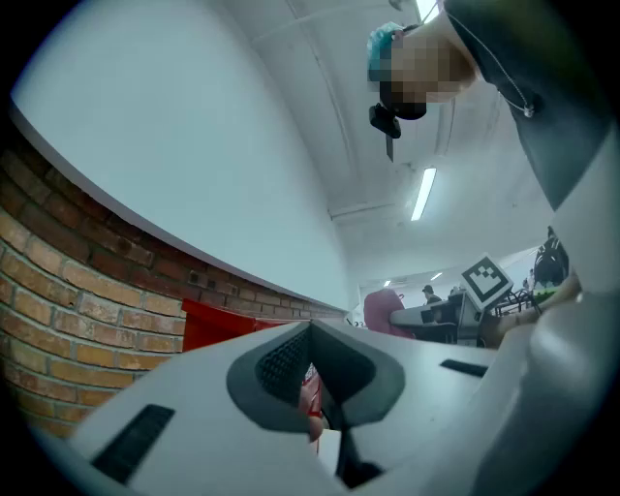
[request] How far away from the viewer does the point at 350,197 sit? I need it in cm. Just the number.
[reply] 218.0
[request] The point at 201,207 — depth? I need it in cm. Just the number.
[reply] 35.0
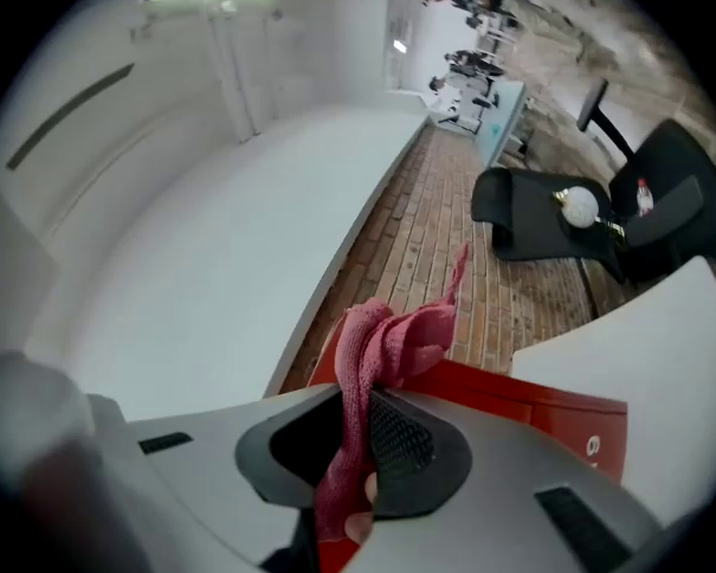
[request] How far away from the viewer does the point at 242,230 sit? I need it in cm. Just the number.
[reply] 55.8
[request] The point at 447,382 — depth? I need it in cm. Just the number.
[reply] 12.9
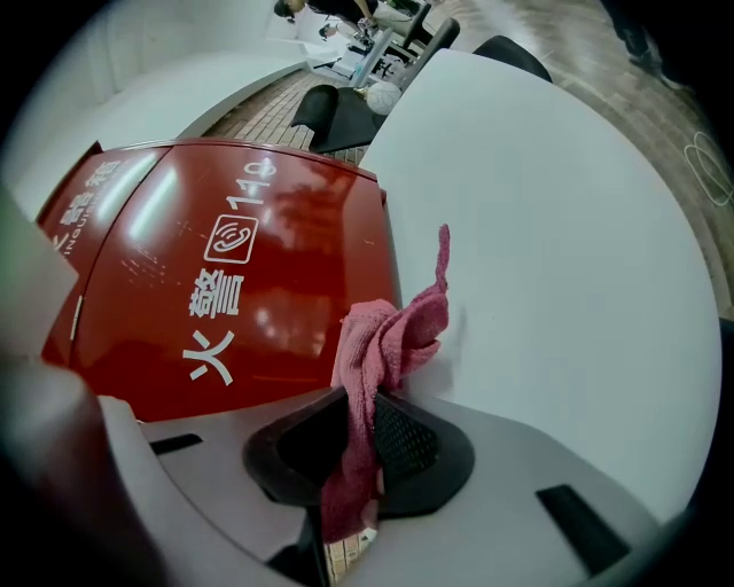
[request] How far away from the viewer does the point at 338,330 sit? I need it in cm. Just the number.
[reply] 13.0
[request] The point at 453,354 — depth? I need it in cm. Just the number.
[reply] 11.9
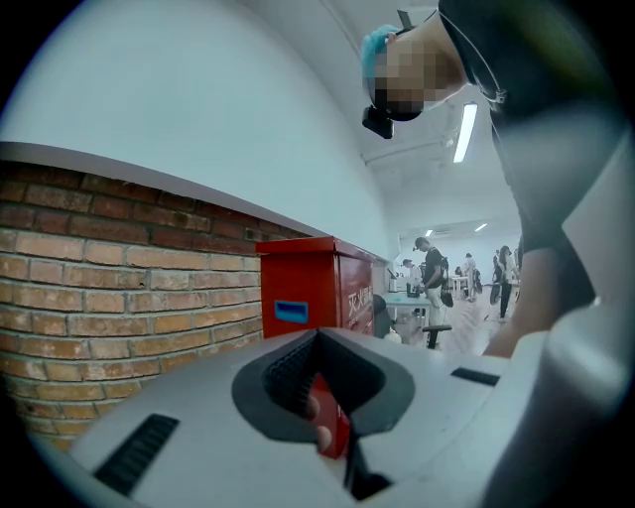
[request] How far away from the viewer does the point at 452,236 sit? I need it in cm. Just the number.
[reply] 305.6
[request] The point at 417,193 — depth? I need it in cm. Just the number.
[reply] 256.7
